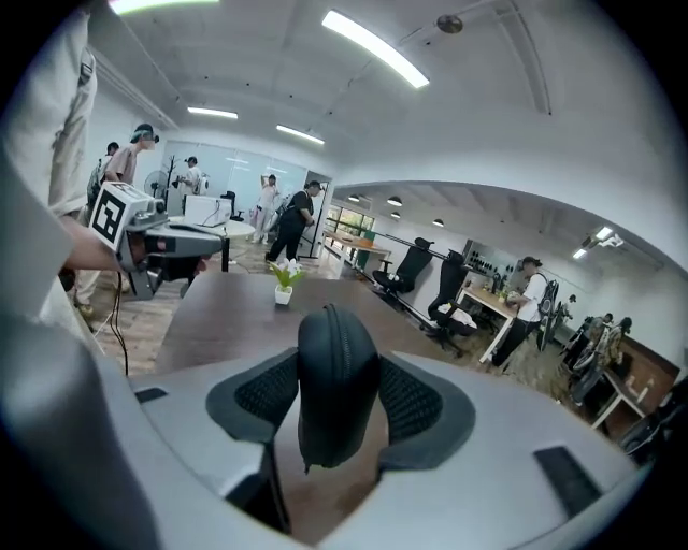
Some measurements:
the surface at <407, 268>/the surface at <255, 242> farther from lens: the surface at <255, 242>
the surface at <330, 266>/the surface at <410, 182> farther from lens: the surface at <330, 266>
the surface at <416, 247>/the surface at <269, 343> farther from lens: the surface at <416, 247>
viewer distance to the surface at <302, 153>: 4.15 metres
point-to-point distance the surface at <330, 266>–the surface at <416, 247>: 1.93 metres
